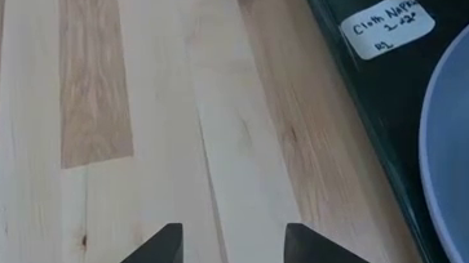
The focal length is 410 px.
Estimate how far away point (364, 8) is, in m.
0.278
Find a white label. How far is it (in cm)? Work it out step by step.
Position in the image: (383, 27)
Edges: (347, 44), (423, 8)
Size in the image = sqrt((423 - 347)^2 + (44 - 8)^2) = 84 px
True size: about 5.6 cm
Depth = focal length * true size / size in the image = 410 * 5.6 / 84 = 27.3 cm
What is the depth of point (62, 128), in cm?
27.1
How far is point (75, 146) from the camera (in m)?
0.263
